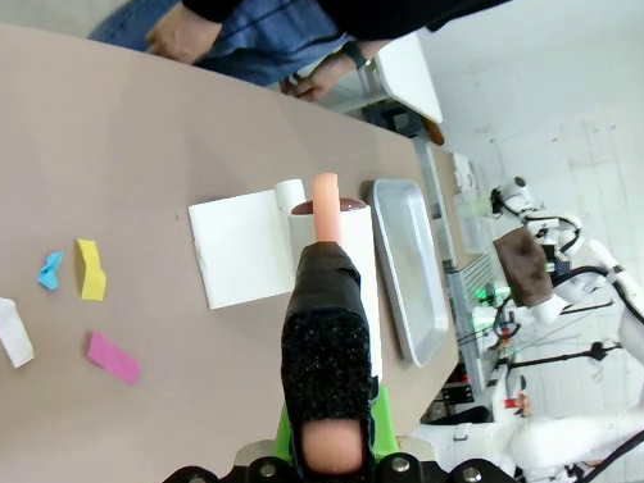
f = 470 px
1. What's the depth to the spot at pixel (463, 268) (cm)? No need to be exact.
Depth: 214 centimeters.
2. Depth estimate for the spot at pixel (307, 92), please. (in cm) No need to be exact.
92 centimeters from the camera.
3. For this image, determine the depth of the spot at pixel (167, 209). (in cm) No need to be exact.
Roughly 41 centimeters from the viewpoint.
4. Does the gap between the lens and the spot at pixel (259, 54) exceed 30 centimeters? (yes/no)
yes
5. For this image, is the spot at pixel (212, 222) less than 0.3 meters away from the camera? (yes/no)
no
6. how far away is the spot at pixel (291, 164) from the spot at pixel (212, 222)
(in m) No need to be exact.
~0.22 meters
